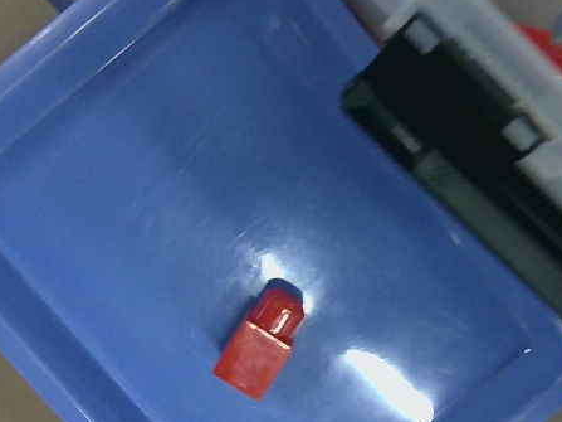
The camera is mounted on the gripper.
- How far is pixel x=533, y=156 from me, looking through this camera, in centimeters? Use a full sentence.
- From where the picture was taken, pixel x=533, y=156 is about 17.7 cm away.
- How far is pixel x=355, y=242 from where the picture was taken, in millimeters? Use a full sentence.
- Relative to the camera, pixel x=355, y=242 sits at a depth of 337 mm.
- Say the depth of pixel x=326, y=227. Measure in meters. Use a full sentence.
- The range from the camera to pixel x=326, y=227 is 0.337 m.
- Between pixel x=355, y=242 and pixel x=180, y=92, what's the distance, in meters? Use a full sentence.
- The distance of pixel x=355, y=242 from pixel x=180, y=92 is about 0.131 m.
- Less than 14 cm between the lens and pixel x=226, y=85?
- nope
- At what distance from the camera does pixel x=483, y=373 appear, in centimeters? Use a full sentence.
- Relative to the camera, pixel x=483, y=373 sits at a depth of 33.8 cm.
